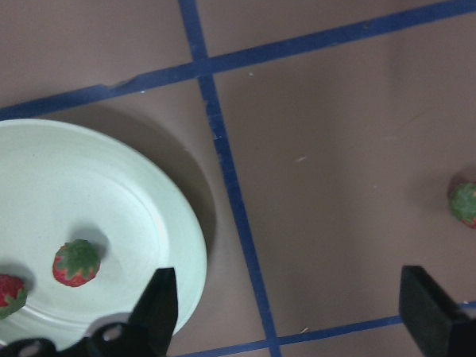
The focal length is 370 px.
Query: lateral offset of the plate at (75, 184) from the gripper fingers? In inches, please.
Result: 5.5 to the left
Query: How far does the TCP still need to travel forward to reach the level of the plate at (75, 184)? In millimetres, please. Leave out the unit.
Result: 94
